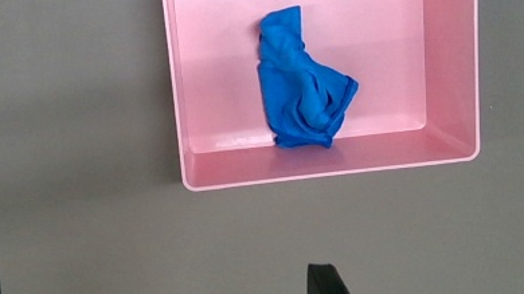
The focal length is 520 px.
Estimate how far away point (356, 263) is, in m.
0.669
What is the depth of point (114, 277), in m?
0.665
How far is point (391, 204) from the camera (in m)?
0.656
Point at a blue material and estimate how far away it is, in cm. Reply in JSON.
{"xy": [307, 94], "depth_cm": 56.4}
